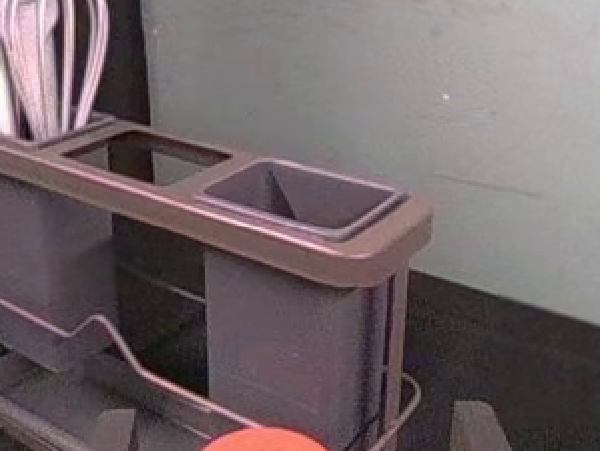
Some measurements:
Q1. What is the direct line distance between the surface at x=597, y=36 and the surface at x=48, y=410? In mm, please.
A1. 581 millimetres.

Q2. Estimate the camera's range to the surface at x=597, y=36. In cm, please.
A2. 73.1 centimetres.

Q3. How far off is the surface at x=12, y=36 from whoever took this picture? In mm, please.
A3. 343 millimetres.

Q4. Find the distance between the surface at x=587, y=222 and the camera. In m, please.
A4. 0.806 metres.

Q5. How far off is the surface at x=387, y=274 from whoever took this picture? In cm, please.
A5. 26.2 centimetres.

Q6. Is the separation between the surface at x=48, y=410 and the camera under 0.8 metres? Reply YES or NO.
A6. YES.

